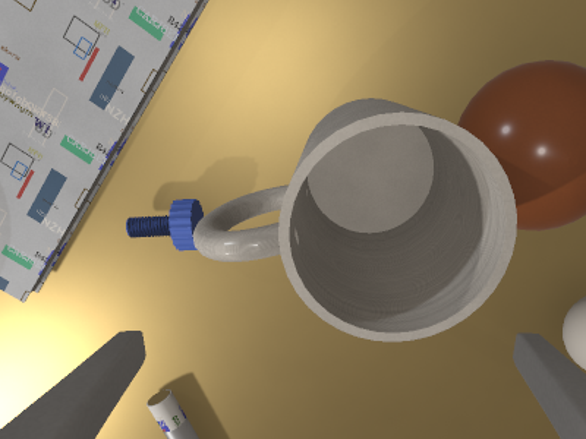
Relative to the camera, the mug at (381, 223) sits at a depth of 9.6 in.
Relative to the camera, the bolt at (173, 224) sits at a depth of 9.1 in.
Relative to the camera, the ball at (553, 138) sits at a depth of 6.6 in.
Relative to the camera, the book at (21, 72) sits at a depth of 9.0 in.
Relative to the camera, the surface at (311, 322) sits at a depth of 10.4 in.
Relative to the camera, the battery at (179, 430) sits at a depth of 10.7 in.
